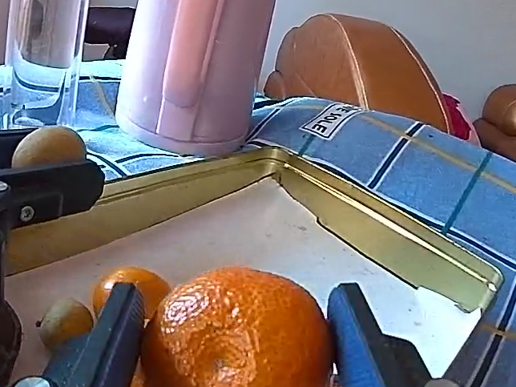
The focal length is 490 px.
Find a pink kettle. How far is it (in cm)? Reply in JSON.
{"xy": [207, 5], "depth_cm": 35.0}
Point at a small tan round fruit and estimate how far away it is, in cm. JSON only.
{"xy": [46, 146], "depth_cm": 16.4}
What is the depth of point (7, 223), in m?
0.123
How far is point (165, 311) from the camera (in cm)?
10.9
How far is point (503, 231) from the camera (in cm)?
37.0
